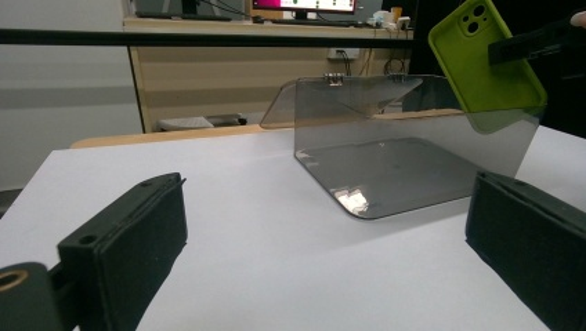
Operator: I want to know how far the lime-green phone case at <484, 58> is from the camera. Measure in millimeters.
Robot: 346 mm.
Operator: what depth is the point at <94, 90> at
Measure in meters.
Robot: 1.203 m.
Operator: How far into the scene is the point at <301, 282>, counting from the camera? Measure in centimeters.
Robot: 20.9 cm.
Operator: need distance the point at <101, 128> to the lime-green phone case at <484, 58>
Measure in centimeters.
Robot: 139.3 cm.
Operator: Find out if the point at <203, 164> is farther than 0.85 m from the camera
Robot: No.
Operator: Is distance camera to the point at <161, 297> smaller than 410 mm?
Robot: Yes.
